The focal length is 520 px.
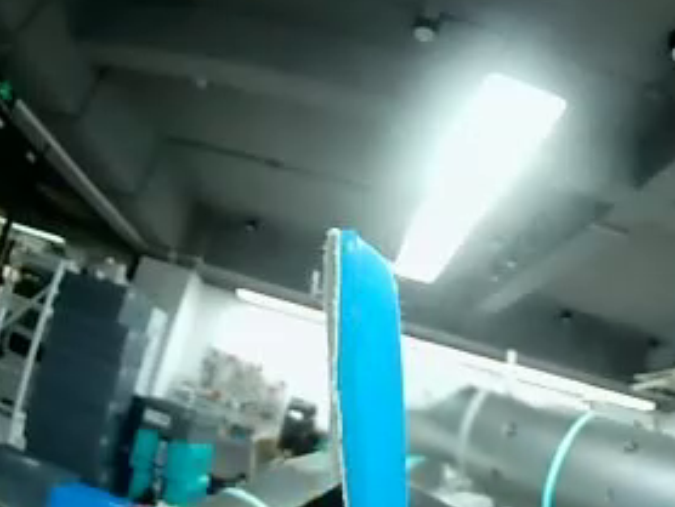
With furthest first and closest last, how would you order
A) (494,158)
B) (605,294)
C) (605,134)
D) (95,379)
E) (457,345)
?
(457,345) → (605,294) → (605,134) → (494,158) → (95,379)

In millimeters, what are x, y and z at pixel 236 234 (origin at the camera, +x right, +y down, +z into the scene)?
(-918, -185, 4628)

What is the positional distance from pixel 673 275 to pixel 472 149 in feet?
6.602

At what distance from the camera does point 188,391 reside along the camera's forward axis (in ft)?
14.490

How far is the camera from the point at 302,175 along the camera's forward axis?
3.424 meters

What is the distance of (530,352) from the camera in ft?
13.931

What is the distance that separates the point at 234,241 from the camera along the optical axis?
461.6cm

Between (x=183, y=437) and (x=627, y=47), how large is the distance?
238.9 centimetres

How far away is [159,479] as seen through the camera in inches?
67.03

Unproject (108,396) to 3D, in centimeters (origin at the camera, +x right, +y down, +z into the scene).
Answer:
(-81.5, 48.1, 162.6)

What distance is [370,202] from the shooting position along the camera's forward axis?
3.433 metres

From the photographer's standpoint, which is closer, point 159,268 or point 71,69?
point 71,69

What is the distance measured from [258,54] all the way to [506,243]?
207.7cm

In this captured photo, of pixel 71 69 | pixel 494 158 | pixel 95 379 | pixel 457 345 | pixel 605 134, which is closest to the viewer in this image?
pixel 95 379

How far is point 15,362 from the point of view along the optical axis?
354.1 cm

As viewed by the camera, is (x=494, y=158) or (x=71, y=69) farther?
(x=71, y=69)

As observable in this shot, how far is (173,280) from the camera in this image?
4.706 metres

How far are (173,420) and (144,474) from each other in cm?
23.8

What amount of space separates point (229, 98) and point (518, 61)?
65.07 inches

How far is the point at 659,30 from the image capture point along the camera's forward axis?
1625 mm

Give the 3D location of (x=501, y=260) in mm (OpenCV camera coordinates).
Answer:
(1190, 41, 3609)

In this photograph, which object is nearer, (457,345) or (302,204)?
(302,204)

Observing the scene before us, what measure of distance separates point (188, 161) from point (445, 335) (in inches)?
101.35
